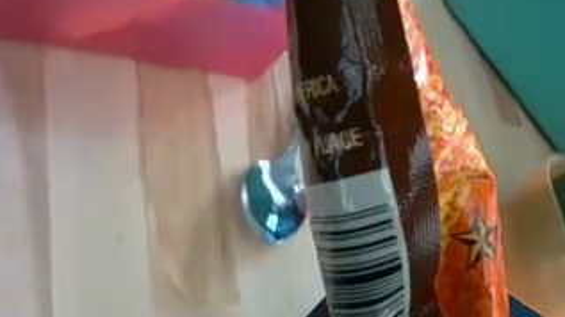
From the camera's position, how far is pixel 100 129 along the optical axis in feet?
1.042

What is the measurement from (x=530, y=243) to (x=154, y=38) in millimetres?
255

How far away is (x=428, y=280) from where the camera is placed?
6.5cm

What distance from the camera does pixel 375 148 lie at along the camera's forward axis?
6.6cm

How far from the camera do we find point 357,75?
67 mm

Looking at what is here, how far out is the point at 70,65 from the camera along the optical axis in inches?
12.93

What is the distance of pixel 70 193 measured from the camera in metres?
0.295

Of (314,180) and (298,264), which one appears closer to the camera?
(314,180)

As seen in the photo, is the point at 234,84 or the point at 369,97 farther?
the point at 234,84

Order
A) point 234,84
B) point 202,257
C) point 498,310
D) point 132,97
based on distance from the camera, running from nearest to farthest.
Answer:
point 498,310 → point 202,257 → point 132,97 → point 234,84

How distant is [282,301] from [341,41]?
0.257m

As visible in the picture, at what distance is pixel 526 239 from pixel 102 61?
0.899ft

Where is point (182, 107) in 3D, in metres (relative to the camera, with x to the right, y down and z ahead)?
(-0.055, -0.028, 0.343)

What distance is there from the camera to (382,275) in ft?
0.215

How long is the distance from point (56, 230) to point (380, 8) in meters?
0.250

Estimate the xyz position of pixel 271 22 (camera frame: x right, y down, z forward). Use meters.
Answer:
(-0.004, -0.072, 0.321)

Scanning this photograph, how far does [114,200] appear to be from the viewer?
302 mm

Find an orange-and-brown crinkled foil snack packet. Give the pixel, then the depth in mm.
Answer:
(396, 300), 65 mm
